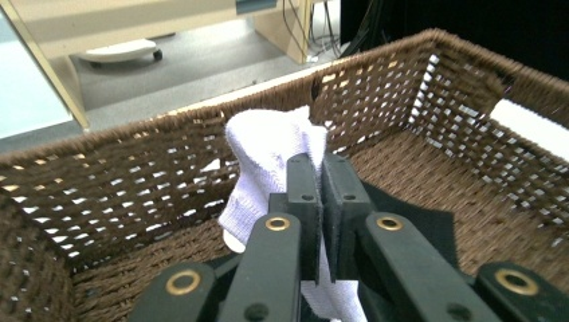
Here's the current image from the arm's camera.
the basket at (121, 181) depth value	0.21 m
the surface at (26, 59) depth	1.04 m
Euclidean the surface at (26, 59)–the basket at (121, 181)	1.22 m
